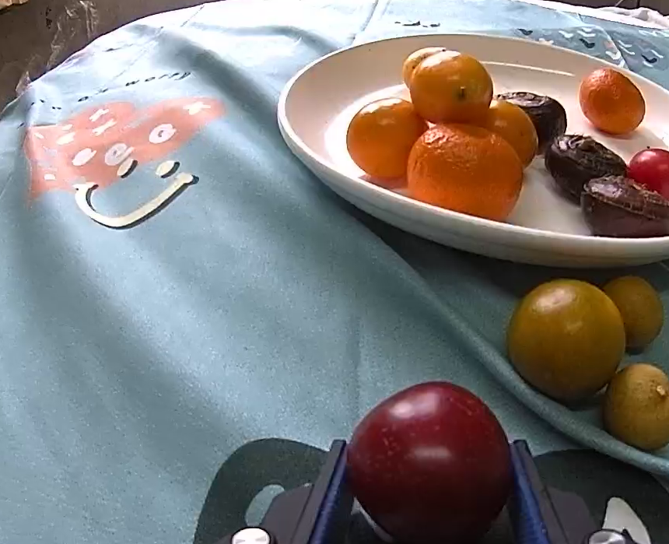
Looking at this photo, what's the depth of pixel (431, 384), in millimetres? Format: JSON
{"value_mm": 106}

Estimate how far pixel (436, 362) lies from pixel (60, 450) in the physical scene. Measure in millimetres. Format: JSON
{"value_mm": 136}

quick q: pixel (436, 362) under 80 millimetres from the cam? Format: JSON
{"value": false}

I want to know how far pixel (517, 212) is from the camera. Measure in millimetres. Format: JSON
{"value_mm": 201}

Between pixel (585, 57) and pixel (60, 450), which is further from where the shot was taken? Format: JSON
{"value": "pixel (585, 57)"}

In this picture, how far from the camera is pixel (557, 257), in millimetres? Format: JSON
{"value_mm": 152}

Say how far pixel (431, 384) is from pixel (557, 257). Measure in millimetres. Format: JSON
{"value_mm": 78}

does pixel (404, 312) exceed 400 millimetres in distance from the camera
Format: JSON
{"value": false}

